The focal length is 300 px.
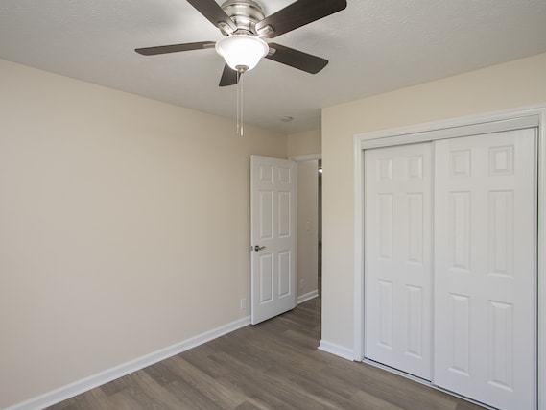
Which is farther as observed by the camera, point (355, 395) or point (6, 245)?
point (355, 395)

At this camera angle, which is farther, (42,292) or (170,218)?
(170,218)

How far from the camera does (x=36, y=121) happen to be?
216cm

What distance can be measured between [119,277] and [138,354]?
76cm

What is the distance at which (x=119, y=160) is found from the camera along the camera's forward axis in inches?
103

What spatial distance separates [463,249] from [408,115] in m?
1.18

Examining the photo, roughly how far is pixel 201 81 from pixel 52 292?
6.57ft

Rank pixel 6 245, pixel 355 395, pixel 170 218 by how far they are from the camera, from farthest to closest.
1. pixel 170 218
2. pixel 355 395
3. pixel 6 245

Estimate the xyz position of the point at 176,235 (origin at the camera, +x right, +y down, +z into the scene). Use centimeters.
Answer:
(-99, 31, 304)

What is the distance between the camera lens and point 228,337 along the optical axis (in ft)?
11.1

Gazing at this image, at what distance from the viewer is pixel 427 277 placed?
8.56 feet

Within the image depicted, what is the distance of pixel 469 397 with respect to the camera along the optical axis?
7.80ft

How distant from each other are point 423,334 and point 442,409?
0.54 metres

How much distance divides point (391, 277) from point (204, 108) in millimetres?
2471

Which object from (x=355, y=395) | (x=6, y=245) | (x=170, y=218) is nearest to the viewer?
(x=6, y=245)

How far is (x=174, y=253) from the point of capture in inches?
119

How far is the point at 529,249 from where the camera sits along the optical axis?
7.06 feet

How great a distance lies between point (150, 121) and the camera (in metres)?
2.83

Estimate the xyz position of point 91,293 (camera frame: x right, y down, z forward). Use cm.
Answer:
(-151, 73, 245)

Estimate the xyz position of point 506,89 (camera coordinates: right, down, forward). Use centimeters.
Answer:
(164, -81, 220)

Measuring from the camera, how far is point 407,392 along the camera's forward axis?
2.46 metres

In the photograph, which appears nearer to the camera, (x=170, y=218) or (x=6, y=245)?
(x=6, y=245)

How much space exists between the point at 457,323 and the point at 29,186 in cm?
341
